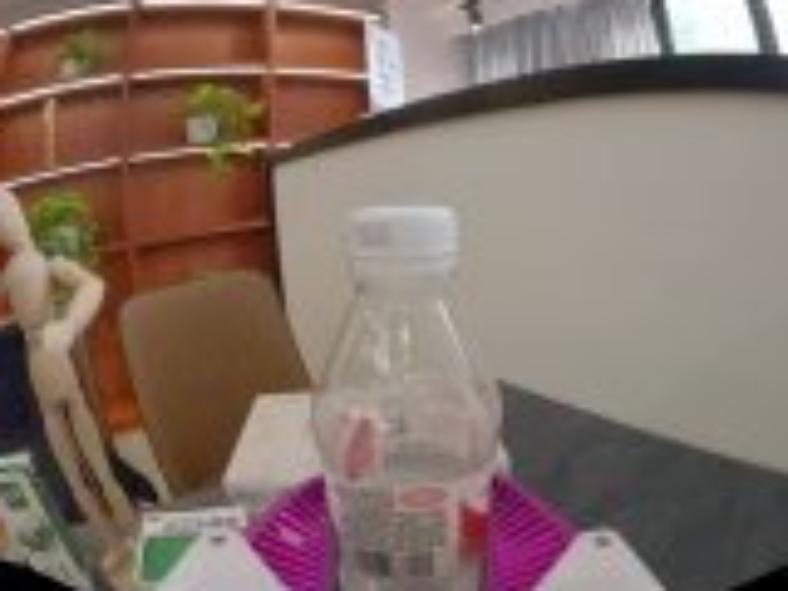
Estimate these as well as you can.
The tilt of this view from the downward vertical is 76 degrees.
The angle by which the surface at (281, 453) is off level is 2 degrees.
